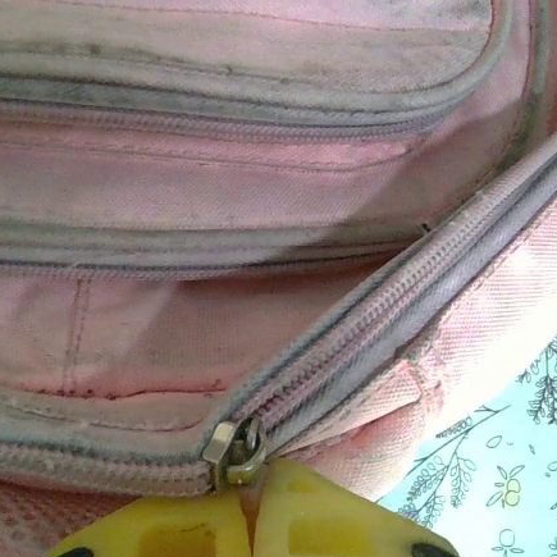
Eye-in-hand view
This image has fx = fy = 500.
<question>Does moving the bag at <156, 243> to the image centre require increasing its x-coordinate?</question>
<answer>Yes</answer>
<question>If the gripper is at the image centre, which way, right or left, must it move in the image to get away from the bag at <156, 243>?</question>
<answer>Right</answer>
